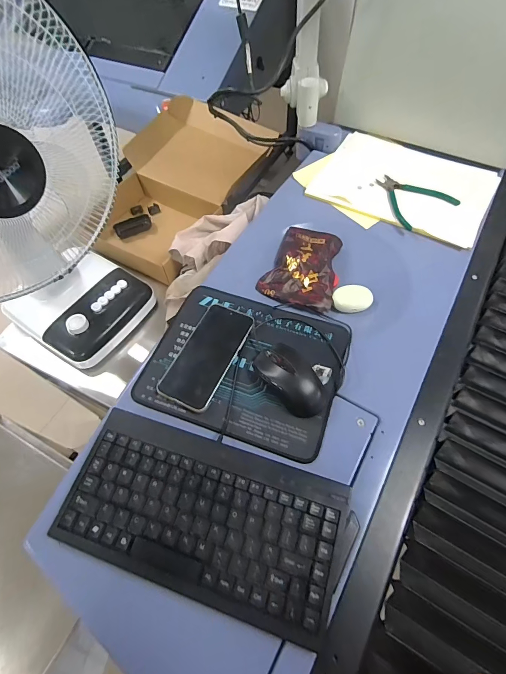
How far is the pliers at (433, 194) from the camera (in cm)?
63.9
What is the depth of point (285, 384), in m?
0.431
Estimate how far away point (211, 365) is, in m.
0.471
